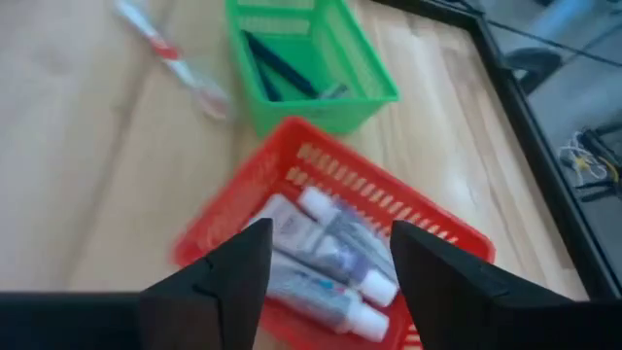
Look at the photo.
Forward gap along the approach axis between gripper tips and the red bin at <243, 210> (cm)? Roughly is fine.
7 cm
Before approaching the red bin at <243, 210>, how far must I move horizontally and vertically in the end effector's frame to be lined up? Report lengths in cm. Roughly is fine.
left: 5 cm / down: 3 cm
